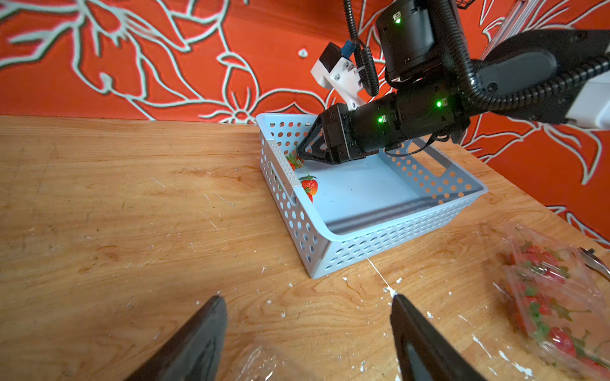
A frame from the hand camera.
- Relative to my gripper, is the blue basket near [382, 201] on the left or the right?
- right
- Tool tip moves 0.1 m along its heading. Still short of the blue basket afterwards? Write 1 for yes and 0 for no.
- 1
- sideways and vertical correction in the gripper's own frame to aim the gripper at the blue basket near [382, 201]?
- 0.123 m right, 0.097 m down
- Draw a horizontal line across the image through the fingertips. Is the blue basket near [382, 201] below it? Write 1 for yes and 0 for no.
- 0
